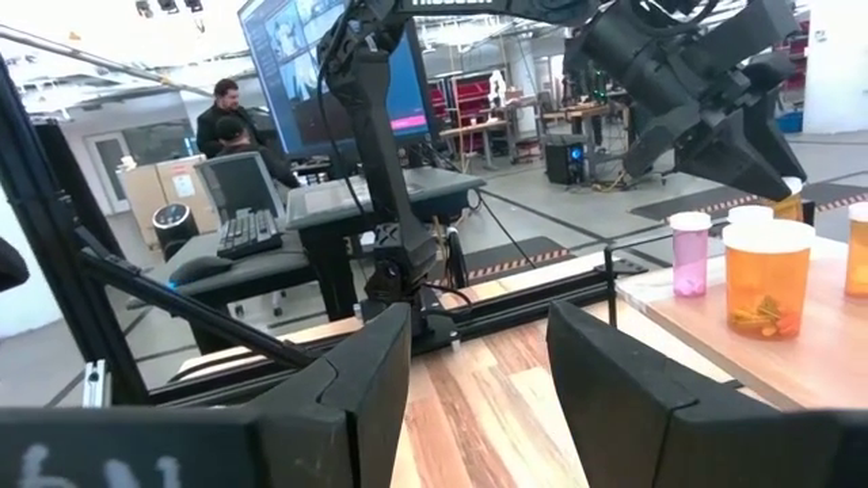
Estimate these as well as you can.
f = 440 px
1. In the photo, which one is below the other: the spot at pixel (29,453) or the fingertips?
the spot at pixel (29,453)
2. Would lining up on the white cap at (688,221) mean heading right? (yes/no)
yes
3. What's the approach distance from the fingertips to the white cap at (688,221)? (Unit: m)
0.215 m
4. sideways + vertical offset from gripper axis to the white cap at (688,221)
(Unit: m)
0.174 m to the right and 0.042 m down
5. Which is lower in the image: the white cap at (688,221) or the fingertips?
the fingertips
